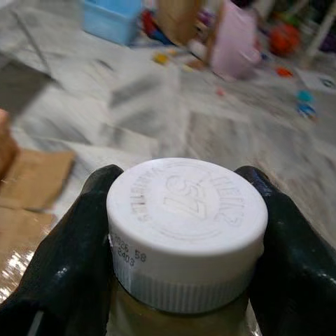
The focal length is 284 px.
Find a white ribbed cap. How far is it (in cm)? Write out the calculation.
Pixel: (187, 230)
Endpoints: (109, 235), (263, 235)
Apparent size = 263 - 109 = 154 px
Actual size ~ 3.3 cm
Distance = focal length * actual size / apparent size = 284 * 3.3 / 154 = 6.1 cm
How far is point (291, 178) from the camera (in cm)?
115.1
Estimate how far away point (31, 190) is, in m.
0.890
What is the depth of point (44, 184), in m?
0.898
